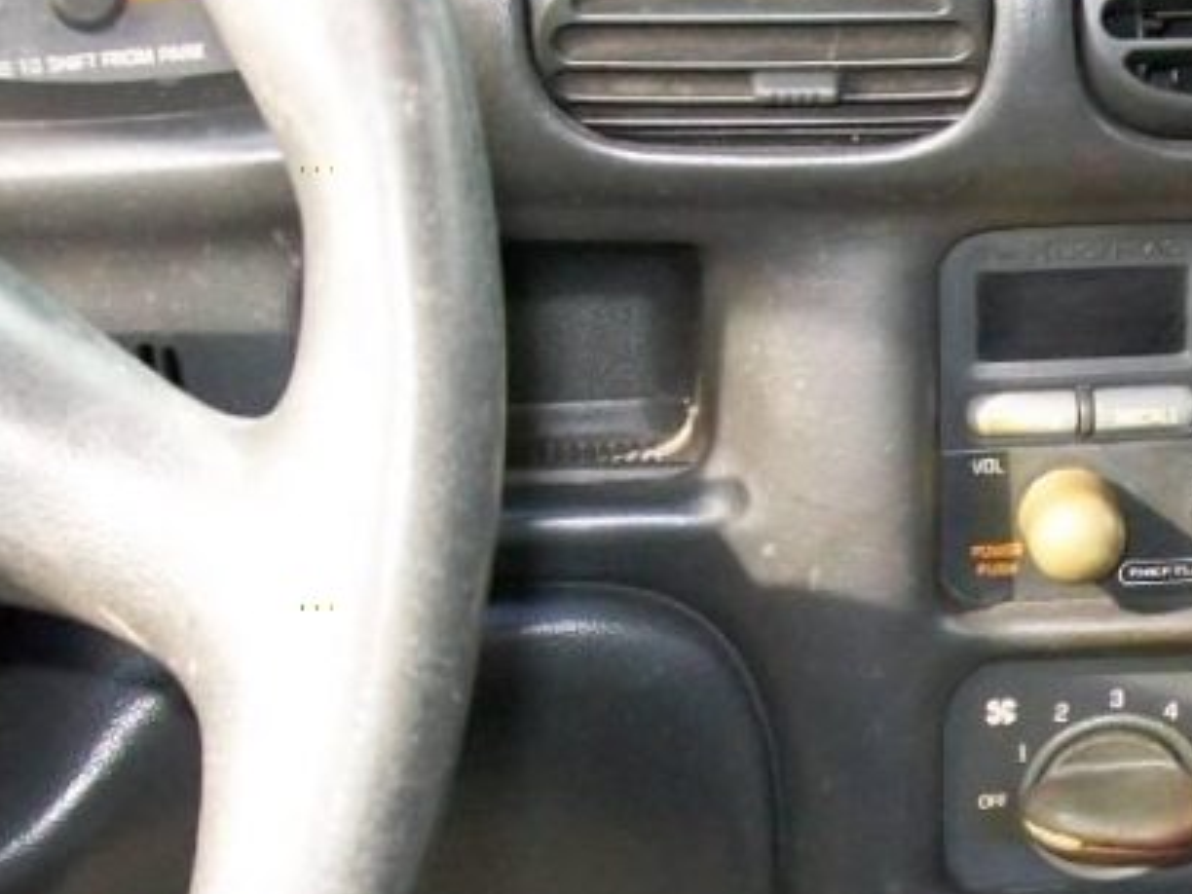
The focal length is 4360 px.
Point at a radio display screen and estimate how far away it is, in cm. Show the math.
Location: (1079, 314)
Endpoints: (974, 316), (1184, 311)
Apparent size = √((1184 − 974)² + (316 − 311)²) = 210 px
Physical size ≈ 4.7 cm
Distance = focal length × physical size ÷ apparent size = 4360 × 4.7 ÷ 210 = 97.6 cm
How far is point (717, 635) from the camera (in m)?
1.013
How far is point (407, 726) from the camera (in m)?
0.762
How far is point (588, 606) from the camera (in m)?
1.002
